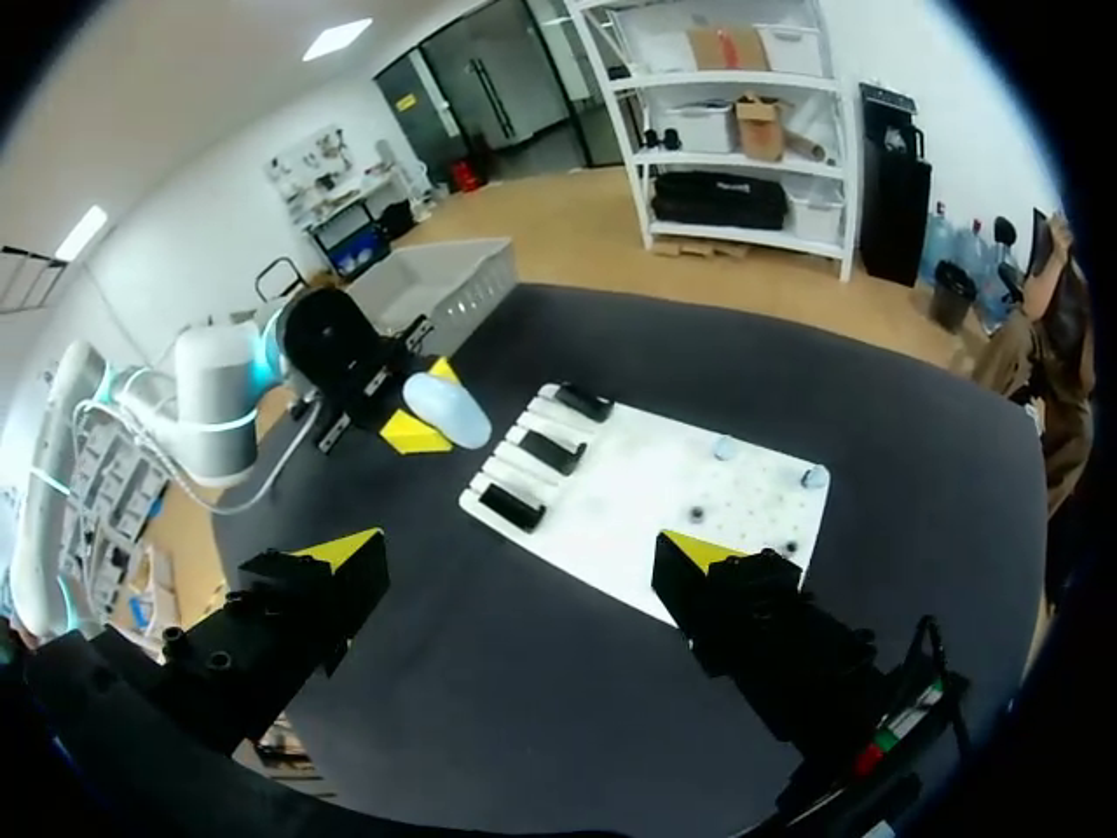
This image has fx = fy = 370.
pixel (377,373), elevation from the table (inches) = 5.8
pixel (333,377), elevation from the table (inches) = 6.4
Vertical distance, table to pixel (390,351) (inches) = 5.9
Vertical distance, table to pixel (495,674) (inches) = 0.0
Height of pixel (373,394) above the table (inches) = 5.5
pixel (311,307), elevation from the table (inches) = 8.5
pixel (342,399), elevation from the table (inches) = 6.0
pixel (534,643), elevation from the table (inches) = 0.0
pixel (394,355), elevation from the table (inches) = 5.8
